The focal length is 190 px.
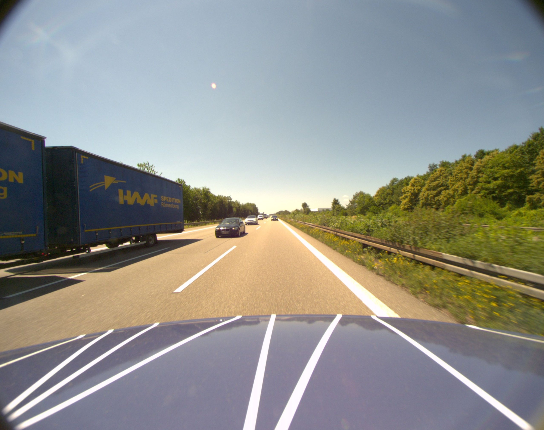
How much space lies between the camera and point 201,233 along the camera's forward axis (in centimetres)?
1961

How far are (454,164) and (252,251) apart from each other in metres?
54.9

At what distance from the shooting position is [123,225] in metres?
8.49

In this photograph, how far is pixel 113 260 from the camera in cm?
796

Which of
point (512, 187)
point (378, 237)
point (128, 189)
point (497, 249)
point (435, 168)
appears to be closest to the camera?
point (497, 249)

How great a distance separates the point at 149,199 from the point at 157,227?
167 cm

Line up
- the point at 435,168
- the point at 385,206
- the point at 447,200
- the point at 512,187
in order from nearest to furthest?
the point at 512,187, the point at 447,200, the point at 435,168, the point at 385,206

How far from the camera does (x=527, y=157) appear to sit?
28871 mm

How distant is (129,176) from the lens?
904cm

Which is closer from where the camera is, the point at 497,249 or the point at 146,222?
the point at 497,249

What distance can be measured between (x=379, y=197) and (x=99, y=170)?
7066cm

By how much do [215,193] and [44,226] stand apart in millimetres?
55195

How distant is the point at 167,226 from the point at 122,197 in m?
3.70

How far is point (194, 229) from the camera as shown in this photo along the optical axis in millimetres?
25488

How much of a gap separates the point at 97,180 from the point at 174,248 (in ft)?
15.4

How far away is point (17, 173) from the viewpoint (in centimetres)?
505

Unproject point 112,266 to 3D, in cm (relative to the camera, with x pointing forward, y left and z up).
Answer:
(698, 568, -185)

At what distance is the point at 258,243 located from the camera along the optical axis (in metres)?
11.6

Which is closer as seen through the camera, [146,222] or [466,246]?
[466,246]

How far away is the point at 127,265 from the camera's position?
7048mm

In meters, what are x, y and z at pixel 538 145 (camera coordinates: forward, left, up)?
(28.71, -39.67, 10.31)

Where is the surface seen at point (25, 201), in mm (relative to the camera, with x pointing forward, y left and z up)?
(5193, 6494, 353)

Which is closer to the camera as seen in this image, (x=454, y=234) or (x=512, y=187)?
(x=454, y=234)
